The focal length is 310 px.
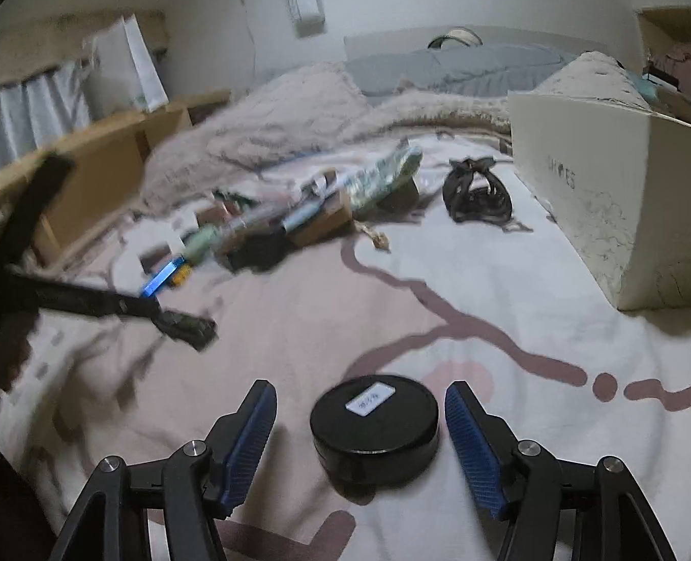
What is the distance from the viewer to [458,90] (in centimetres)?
74.5

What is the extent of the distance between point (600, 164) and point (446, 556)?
21.4cm

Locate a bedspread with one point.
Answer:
(631,430)

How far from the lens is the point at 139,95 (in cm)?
70.2

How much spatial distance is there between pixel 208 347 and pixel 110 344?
0.416 ft

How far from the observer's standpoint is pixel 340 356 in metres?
0.15

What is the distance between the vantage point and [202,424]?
13.4 centimetres

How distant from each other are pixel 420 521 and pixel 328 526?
0.03 metres

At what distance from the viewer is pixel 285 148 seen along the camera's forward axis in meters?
0.68

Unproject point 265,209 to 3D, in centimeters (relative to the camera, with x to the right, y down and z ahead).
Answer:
(-7.9, -7.1, 30.0)

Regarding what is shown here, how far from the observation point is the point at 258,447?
90 millimetres

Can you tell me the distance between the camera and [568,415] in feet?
0.30

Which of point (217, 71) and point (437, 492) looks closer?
point (437, 492)

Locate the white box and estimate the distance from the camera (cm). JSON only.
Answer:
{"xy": [613, 209], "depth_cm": 12.8}

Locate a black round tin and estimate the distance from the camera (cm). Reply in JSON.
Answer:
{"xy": [374, 425], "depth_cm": 9.9}

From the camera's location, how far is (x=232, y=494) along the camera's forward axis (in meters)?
0.06

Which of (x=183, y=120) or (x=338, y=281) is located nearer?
(x=338, y=281)

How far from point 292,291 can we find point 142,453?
148 millimetres

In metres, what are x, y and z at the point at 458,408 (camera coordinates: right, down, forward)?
(0.038, 0.043, 0.094)

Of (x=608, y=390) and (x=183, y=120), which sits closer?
(x=608, y=390)
